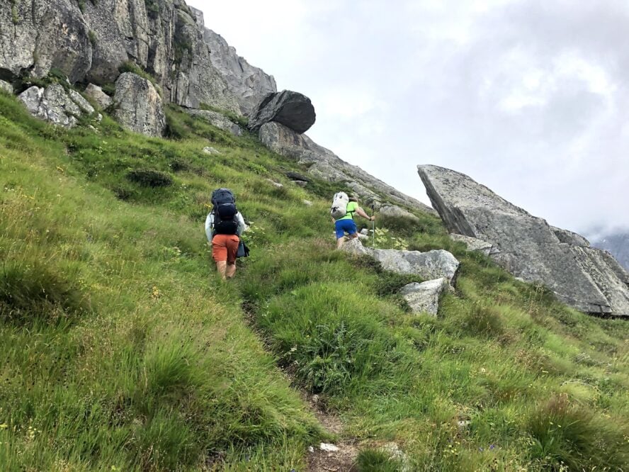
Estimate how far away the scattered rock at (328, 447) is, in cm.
375.8
